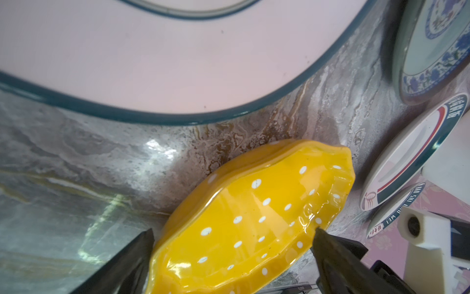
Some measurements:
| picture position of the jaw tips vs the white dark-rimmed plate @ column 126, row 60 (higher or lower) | lower |
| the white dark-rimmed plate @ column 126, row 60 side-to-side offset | 3.5 cm to the left |
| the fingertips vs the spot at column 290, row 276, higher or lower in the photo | higher |
